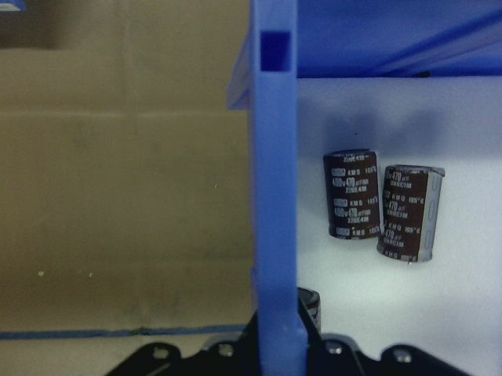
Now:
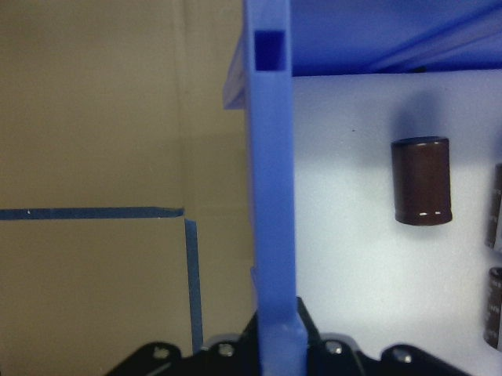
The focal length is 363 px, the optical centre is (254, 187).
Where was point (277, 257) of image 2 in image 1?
moved
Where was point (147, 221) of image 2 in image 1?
out of view
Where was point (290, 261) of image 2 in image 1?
moved
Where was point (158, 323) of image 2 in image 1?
out of view
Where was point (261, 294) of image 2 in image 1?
moved
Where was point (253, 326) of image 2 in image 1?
on the gripper
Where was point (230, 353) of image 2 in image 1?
on the gripper
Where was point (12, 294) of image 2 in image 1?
out of view
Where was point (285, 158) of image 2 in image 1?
moved
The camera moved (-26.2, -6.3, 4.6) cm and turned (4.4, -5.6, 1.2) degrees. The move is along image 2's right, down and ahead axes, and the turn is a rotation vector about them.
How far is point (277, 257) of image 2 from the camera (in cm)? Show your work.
Match in image 1: it moved, so can't triangulate
Depth: about 10.8 cm
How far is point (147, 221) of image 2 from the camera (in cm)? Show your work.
Match in image 1: out of view, so can't triangulate
Depth: about 31.5 cm
